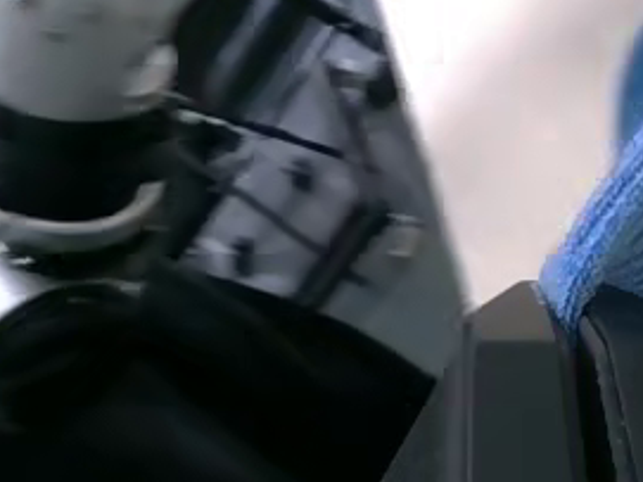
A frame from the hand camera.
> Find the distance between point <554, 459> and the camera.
0.062 m
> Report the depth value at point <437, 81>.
0.394 m
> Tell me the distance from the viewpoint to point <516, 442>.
0.064 m
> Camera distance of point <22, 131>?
0.308 m
